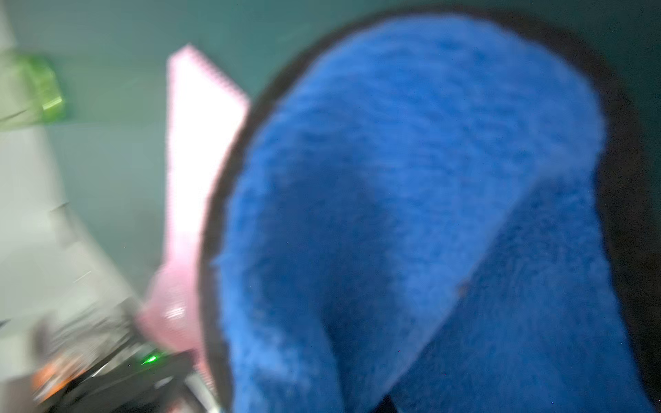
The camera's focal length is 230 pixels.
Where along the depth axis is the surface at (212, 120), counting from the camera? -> 11.8 centimeters
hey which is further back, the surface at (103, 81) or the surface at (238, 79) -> the surface at (103, 81)
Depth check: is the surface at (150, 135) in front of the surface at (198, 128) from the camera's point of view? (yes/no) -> no
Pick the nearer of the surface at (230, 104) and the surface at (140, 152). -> the surface at (230, 104)
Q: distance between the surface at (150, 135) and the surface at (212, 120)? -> 6.9 centimeters
